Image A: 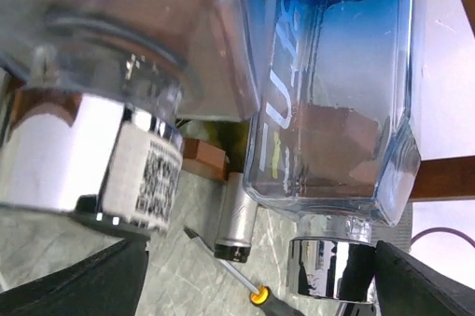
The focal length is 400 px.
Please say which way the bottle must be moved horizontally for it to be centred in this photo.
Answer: Left
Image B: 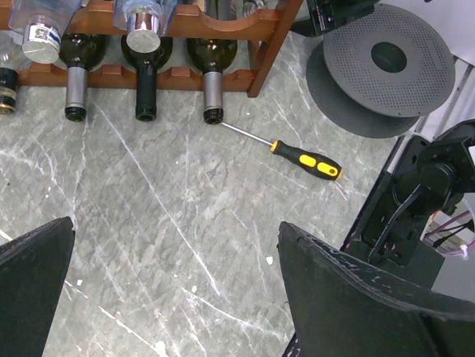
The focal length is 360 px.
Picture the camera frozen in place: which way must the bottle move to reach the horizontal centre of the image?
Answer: Right
